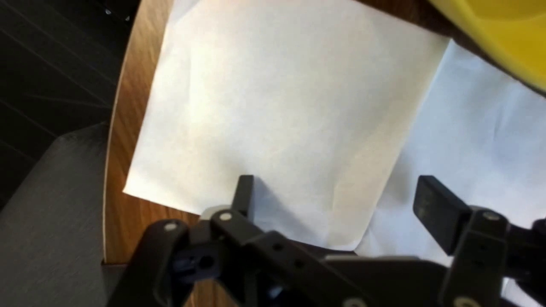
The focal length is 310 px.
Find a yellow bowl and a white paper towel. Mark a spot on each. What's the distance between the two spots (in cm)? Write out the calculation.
Yellow bowl: at (503, 24), depth ≈ 14.6 cm
White paper towel: at (292, 79), depth ≈ 14.9 cm
Offset in the image plane ≈ 10.1 cm
Depth offset = 14.9 - 14.6 = 0.3 cm
Straight-line distance = √(offset in the image plane² + depth offset²) = √(10.1² + 0.3²) = 10.1 cm
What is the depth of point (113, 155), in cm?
15.1
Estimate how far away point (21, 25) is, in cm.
102.9
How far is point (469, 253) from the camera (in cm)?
8.9
